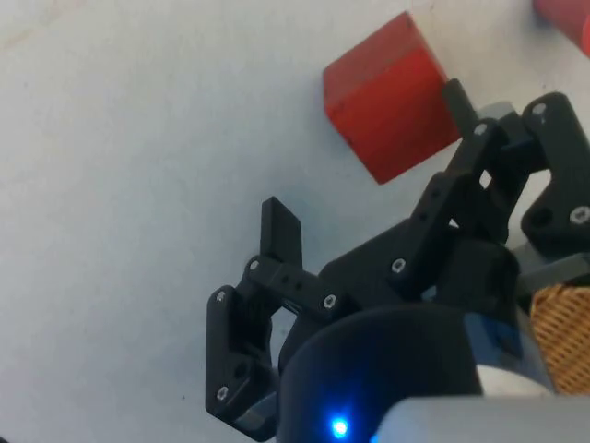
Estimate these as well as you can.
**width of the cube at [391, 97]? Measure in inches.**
The cube at [391, 97] has a width of 2 in.

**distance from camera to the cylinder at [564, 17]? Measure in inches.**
Looking through the camera, the cylinder at [564, 17] is about 9 in away.

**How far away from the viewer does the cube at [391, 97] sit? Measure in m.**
Relative to the camera, the cube at [391, 97] sits at a depth of 0.23 m.

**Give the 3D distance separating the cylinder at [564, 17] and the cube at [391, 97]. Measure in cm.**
The estimated distance from the cube at [391, 97] to the cylinder at [564, 17] is 8 cm.

